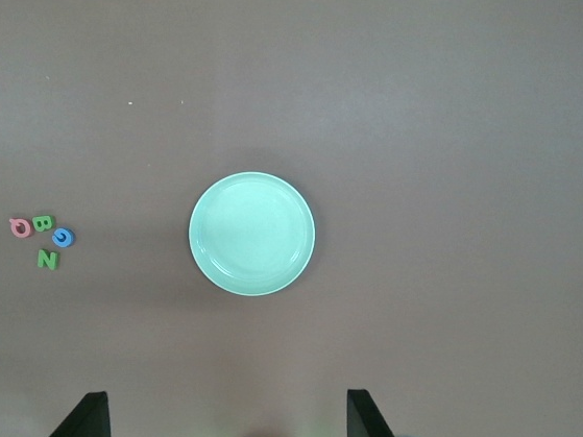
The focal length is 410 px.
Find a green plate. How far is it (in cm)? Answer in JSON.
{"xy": [250, 222], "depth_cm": 65.3}
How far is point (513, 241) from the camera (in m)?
0.64
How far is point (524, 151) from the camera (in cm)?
61.1
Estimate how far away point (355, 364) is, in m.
0.70
